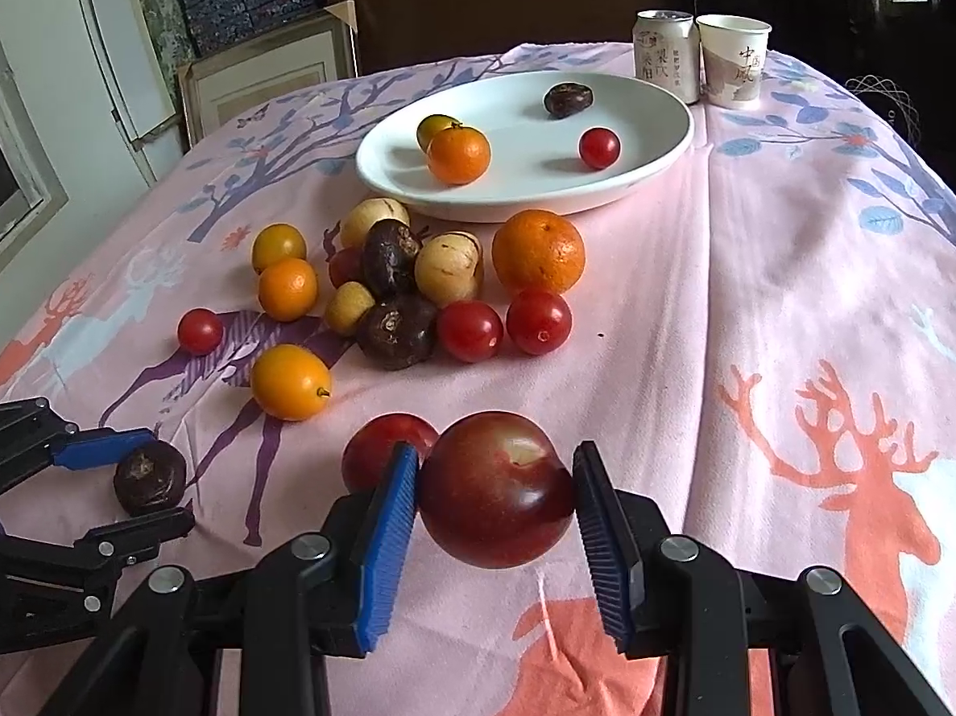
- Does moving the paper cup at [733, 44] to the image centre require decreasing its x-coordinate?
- Yes.
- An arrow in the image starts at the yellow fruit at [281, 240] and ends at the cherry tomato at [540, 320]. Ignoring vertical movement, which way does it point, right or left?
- Right.
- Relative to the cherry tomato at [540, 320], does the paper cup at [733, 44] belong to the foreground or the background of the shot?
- The background.
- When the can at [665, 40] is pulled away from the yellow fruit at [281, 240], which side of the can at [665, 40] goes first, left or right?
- Right.
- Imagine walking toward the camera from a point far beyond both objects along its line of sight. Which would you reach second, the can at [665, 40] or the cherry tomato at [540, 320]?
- The cherry tomato.
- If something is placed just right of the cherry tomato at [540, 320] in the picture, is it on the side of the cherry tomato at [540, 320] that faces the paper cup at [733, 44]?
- Yes.
